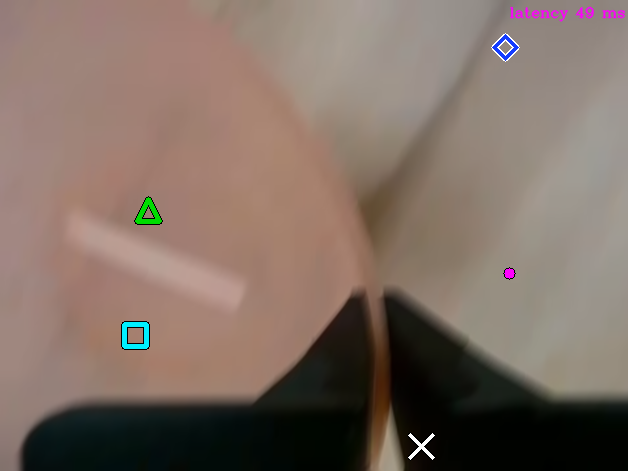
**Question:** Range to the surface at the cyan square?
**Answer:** 17.4 centimetres

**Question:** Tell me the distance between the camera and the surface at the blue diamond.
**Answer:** 14.8 centimetres

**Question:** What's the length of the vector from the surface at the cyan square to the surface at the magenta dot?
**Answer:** 15.2 centimetres

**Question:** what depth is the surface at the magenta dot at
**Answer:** 16.3 centimetres

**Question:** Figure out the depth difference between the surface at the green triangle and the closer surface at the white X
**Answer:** 9.6 centimetres

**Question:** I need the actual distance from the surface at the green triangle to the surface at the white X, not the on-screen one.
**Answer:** 13.3 centimetres

